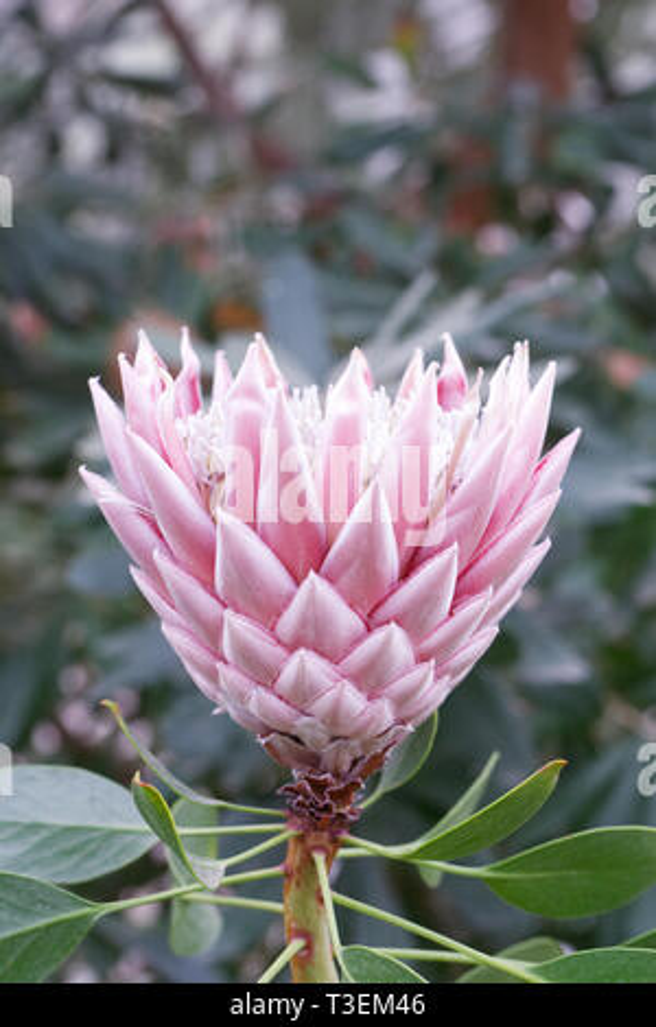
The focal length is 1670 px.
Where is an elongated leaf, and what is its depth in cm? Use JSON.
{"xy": [171, 776], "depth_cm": 52.7}
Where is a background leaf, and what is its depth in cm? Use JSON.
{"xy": [514, 953], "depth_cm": 58.1}
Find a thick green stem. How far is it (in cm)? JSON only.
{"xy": [309, 910], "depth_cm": 52.5}
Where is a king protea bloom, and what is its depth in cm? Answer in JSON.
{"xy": [331, 536], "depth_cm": 50.1}
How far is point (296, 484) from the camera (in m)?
0.490
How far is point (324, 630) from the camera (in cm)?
49.8
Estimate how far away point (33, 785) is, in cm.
56.3
